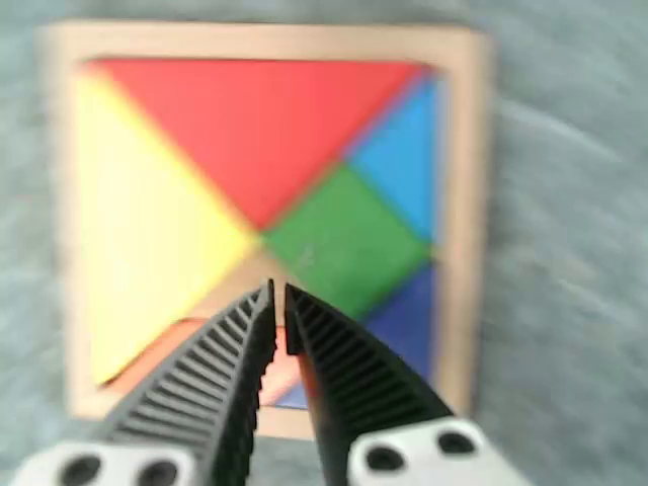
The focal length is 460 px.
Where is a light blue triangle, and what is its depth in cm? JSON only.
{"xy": [395, 156], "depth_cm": 12.7}
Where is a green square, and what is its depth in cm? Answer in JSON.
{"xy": [340, 242], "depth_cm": 13.0}
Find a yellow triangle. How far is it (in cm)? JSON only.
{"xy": [158, 235], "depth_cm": 13.3}
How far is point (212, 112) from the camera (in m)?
0.128
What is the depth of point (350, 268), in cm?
13.1
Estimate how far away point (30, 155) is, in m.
0.144
